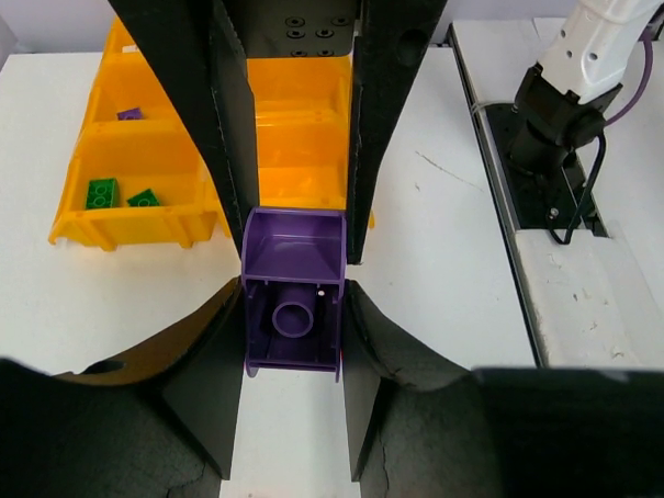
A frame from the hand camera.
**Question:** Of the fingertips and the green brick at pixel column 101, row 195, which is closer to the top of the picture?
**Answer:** the green brick at pixel column 101, row 195

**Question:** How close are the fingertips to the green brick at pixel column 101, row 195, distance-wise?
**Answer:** 433 mm

